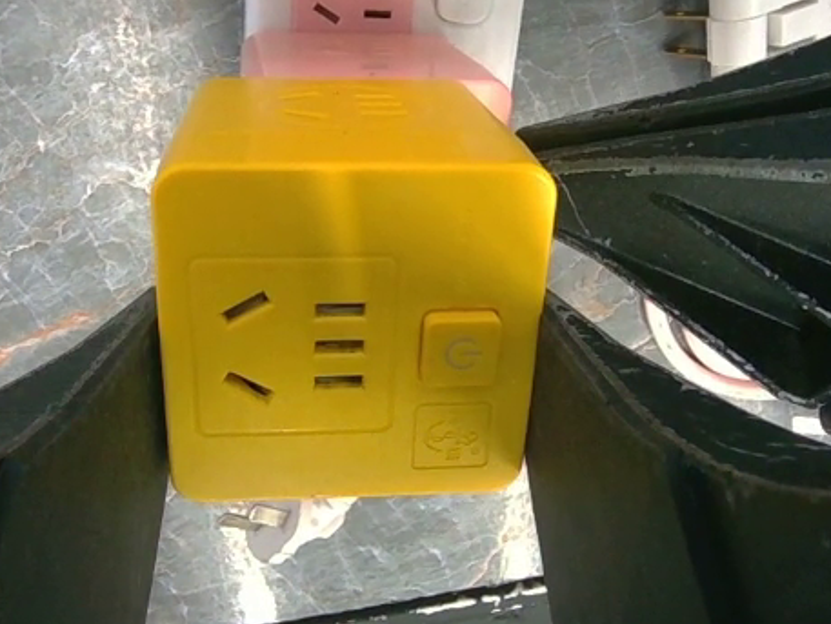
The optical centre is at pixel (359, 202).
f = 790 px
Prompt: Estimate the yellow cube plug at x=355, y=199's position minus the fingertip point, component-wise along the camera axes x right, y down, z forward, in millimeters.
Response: (1, -19, -38)

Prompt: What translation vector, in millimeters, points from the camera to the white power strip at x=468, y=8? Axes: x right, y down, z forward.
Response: (30, -54, 220)

